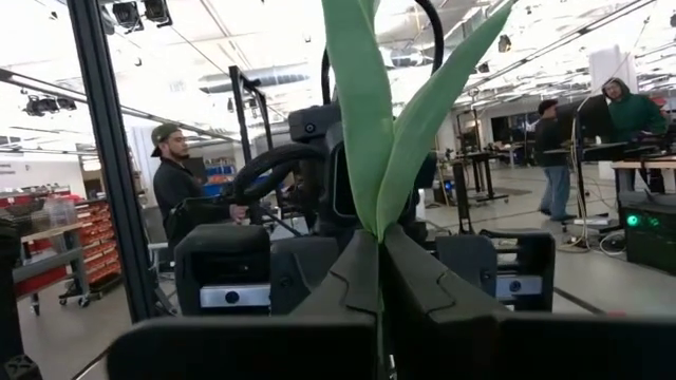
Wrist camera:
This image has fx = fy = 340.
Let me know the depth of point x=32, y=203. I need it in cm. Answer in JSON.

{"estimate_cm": 354.3}

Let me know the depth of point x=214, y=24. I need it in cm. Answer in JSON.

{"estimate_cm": 395.8}

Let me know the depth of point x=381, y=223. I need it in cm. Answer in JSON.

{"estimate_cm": 10.5}

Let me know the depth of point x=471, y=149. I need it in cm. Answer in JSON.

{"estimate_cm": 528.1}

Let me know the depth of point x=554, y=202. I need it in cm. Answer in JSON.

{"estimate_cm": 404.6}

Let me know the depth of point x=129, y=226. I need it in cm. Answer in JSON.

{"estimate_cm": 54.2}

